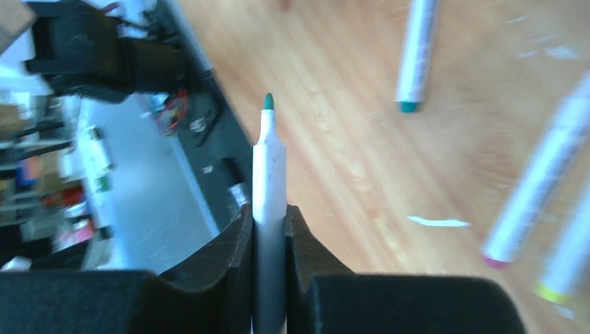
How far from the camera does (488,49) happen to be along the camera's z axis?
0.180 m

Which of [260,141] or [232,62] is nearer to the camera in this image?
[260,141]

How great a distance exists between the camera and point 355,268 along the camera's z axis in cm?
25.7

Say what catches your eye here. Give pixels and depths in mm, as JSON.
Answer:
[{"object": "green-tipped white pen", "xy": [269, 152], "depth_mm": 142}]

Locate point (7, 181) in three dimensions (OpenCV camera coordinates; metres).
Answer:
(-2.628, 0.135, 2.967)

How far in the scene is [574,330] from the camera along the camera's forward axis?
0.165 metres

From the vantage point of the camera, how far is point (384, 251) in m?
0.237

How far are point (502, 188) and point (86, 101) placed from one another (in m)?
0.833

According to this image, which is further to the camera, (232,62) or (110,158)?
(110,158)

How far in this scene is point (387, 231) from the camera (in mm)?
234

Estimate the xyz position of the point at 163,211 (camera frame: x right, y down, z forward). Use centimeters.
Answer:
(-19.6, 6.7, 49.6)

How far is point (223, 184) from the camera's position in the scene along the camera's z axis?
0.369 metres

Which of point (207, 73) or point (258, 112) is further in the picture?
point (207, 73)

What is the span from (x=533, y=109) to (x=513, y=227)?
6.0cm

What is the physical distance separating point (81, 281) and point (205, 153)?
37.2 cm

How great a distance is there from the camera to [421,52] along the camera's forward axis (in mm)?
198

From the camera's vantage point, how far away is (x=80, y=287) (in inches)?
1.28

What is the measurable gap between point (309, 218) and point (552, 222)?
0.166 meters
